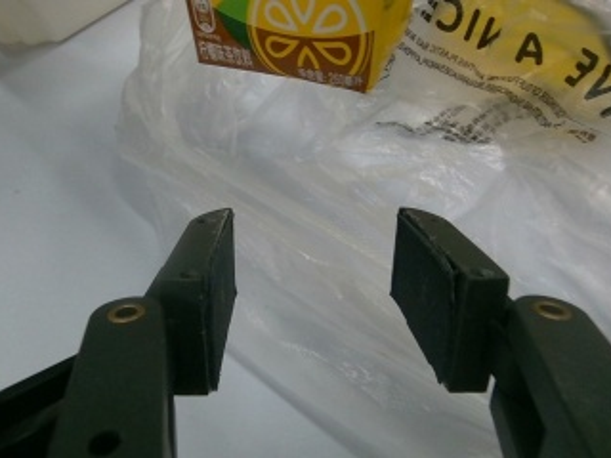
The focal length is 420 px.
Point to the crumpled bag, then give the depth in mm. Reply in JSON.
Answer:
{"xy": [346, 191], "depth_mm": 194}

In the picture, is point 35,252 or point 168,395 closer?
point 168,395

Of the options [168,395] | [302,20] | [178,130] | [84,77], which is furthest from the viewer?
[84,77]

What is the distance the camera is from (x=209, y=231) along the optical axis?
0.303 feet

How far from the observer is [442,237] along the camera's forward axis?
8.6 centimetres

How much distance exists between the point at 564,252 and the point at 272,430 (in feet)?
0.42

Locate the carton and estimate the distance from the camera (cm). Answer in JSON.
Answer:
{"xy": [298, 37], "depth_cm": 12.5}

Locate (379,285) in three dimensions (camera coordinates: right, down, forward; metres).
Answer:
(0.029, 0.023, 0.167)

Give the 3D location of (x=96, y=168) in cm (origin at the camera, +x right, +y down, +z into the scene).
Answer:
(-11.5, -3.3, 22.4)

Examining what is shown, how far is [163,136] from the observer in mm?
230

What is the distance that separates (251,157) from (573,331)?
17.0 centimetres

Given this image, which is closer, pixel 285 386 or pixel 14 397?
pixel 14 397

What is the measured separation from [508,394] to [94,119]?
25.7 centimetres

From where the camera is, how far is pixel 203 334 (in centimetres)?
7.3

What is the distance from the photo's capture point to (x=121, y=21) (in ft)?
0.98

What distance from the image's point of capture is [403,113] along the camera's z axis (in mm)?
218

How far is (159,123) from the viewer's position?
0.776 ft

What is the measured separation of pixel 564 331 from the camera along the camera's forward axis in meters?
0.07

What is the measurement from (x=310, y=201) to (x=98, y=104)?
158mm
